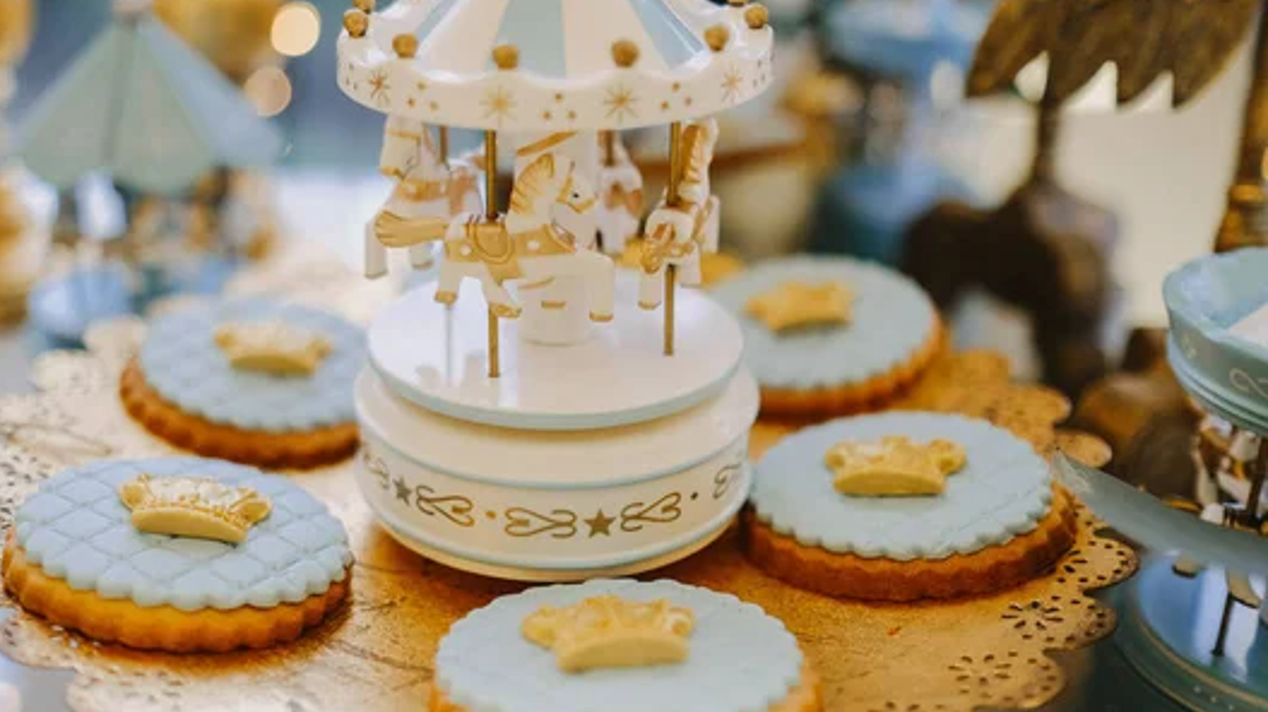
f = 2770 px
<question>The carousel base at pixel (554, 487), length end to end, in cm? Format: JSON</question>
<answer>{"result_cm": 8.9}</answer>
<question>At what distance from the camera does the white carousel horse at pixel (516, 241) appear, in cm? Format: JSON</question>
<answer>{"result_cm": 63.4}</answer>
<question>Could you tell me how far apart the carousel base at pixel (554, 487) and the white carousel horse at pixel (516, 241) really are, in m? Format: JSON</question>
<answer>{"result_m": 0.057}</answer>
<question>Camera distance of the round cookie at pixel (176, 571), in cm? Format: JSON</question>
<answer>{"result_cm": 62.7}</answer>
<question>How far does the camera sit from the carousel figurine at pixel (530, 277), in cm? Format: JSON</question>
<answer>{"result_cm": 64.0}</answer>
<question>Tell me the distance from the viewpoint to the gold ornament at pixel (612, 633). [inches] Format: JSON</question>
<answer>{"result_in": 23.3}</answer>
